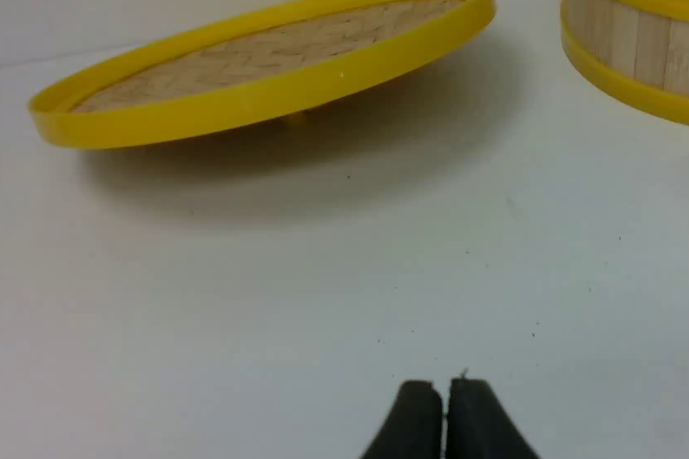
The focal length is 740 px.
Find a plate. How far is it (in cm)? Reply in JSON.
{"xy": [298, 44], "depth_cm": 48.0}
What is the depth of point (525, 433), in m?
0.268
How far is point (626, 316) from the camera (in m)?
0.305
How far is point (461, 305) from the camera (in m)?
0.318
